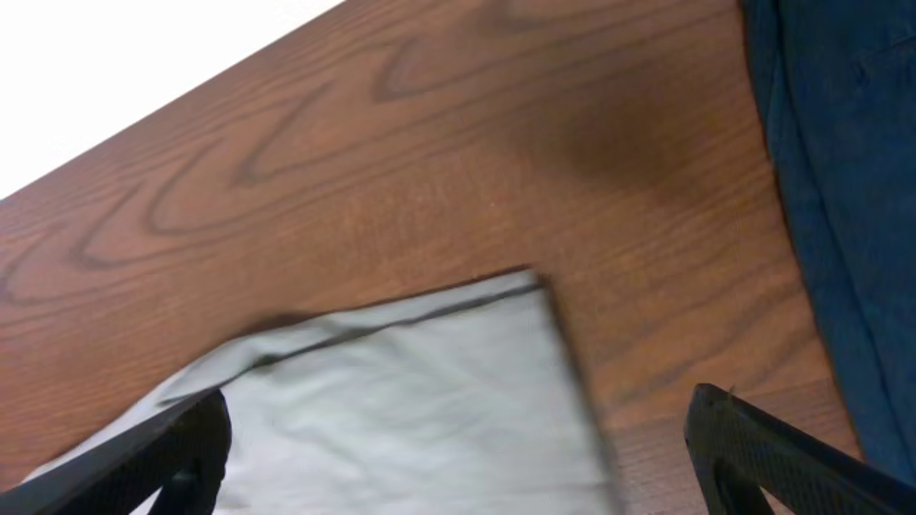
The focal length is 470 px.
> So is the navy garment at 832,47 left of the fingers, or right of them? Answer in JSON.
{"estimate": "right"}
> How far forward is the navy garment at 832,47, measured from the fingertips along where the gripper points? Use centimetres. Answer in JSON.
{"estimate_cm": 18.6}
